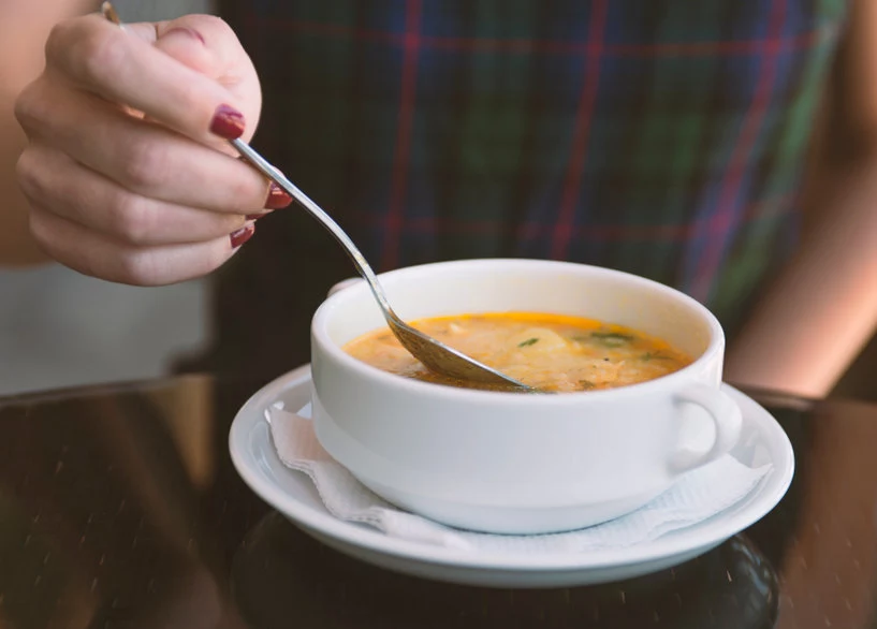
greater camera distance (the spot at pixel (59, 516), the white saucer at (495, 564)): The spot at pixel (59, 516).
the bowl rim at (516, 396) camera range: 43.6 cm.
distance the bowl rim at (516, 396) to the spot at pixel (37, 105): 25.2 cm.
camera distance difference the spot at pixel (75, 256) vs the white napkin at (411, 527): 17.1 cm.
